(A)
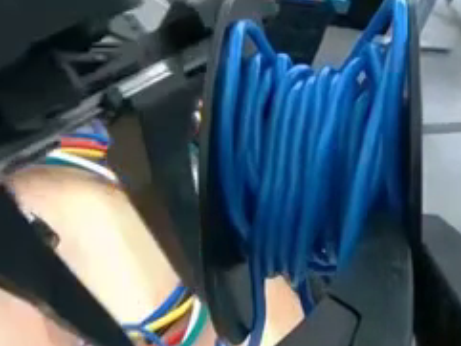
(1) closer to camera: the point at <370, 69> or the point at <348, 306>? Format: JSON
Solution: {"value": "point at <348, 306>"}
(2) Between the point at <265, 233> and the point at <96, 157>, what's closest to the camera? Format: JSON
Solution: {"value": "point at <265, 233>"}
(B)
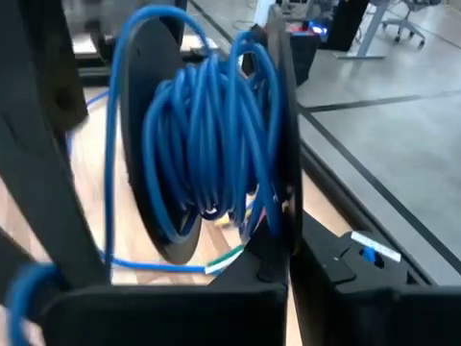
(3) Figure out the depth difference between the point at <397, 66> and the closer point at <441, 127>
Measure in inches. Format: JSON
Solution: {"value_in": 29.6}
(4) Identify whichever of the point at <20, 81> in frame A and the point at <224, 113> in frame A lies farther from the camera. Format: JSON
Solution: {"value": "point at <20, 81> in frame A"}
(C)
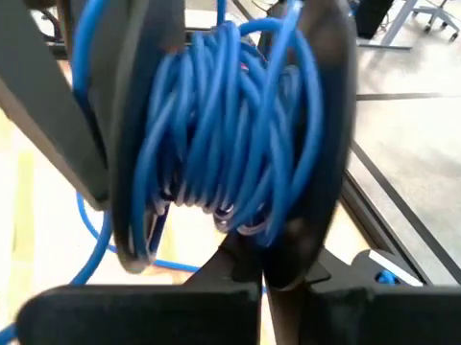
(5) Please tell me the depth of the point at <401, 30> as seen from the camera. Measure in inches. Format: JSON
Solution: {"value_in": 121.6}
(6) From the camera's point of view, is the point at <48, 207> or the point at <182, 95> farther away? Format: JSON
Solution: {"value": "point at <48, 207>"}
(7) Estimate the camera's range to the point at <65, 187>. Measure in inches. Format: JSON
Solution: {"value_in": 11.3}
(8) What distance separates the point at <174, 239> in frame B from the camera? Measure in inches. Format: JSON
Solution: {"value_in": 4.0}
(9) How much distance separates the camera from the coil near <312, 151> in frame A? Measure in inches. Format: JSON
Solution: {"value_in": 3.9}
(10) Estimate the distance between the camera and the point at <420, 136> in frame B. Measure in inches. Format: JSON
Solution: {"value_in": 82.4}
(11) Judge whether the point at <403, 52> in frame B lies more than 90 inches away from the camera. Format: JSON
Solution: {"value": true}
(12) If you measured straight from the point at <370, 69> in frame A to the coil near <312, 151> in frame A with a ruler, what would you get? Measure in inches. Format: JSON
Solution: {"value_in": 0.7}
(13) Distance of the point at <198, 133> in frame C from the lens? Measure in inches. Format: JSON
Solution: {"value_in": 2.4}
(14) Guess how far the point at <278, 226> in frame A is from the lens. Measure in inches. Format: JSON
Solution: {"value_in": 4.0}
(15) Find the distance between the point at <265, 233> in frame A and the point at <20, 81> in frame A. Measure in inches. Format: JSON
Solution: {"value_in": 4.6}
